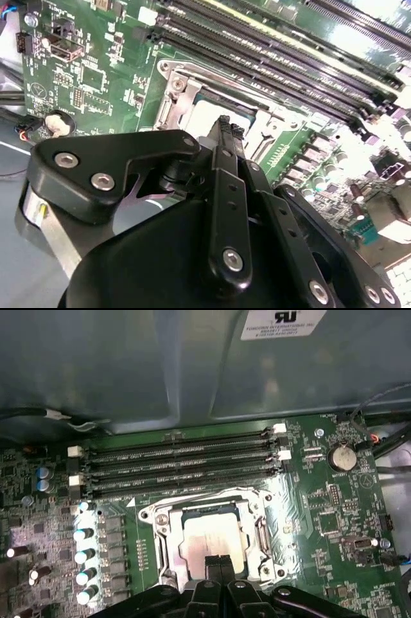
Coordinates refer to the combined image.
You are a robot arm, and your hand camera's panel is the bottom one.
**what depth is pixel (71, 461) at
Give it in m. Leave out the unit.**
0.175

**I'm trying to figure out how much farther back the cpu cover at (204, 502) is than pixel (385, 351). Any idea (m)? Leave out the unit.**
0.060

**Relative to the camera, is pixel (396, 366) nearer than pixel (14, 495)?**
Yes.

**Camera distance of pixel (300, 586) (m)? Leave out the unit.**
0.189

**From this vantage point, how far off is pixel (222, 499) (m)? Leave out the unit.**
0.190

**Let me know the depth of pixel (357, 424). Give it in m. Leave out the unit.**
0.197

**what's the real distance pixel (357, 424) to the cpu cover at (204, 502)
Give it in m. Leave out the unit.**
0.133

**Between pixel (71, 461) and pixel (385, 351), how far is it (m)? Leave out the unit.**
0.198

